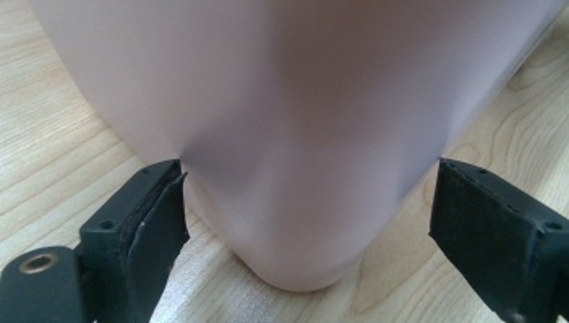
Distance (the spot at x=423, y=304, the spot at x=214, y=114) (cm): 10.4
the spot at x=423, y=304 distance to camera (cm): 12.5
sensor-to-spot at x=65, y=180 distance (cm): 14.4
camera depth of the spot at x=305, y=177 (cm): 6.4
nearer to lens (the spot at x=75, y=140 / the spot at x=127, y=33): spot at x=127, y=33
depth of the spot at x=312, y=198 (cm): 6.9
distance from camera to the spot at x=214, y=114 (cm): 6.6
